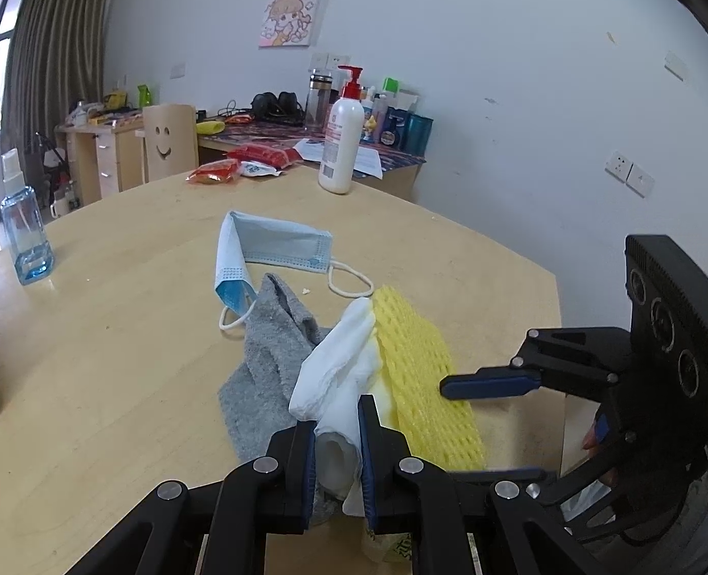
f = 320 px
The depth of the spot at [370, 572] is 0.092m.
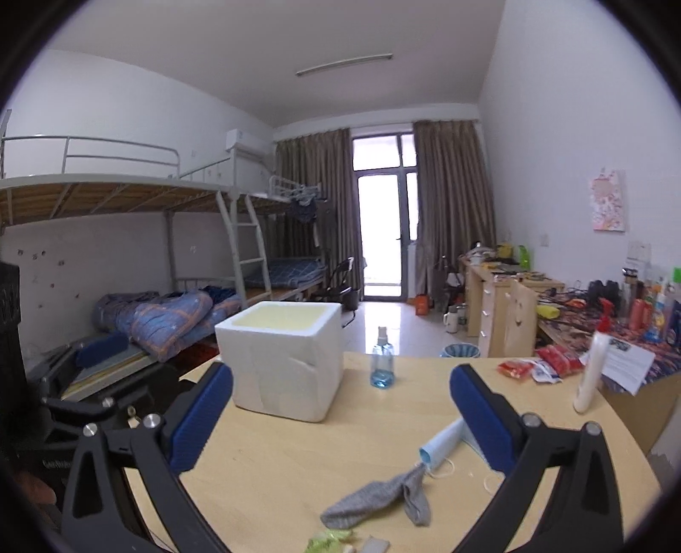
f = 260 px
The depth of the spot at [458, 317] is 2.519m.
